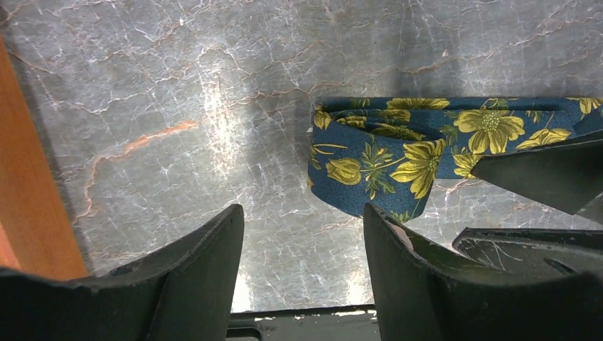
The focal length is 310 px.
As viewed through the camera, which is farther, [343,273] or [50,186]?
[343,273]

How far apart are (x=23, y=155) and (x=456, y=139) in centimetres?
28.6

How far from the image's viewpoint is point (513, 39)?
21.1cm

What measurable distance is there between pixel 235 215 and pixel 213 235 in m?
0.03

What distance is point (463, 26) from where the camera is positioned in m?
0.21

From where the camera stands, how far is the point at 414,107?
214 mm

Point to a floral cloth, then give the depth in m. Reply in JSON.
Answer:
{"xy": [370, 167], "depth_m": 0.171}

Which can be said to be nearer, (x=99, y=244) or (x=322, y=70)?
(x=322, y=70)

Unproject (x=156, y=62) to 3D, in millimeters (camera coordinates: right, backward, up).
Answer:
(-97, -196, 70)

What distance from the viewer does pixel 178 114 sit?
0.21 metres

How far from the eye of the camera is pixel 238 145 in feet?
0.72

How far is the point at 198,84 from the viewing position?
0.20m

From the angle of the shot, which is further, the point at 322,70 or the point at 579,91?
the point at 579,91

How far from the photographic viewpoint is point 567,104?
0.720 ft

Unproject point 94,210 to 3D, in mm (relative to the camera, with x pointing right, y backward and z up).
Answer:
(-156, -225, -29)

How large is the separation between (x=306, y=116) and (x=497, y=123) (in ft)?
0.44

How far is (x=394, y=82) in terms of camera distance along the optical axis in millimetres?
214

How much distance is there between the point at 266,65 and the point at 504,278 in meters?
0.18
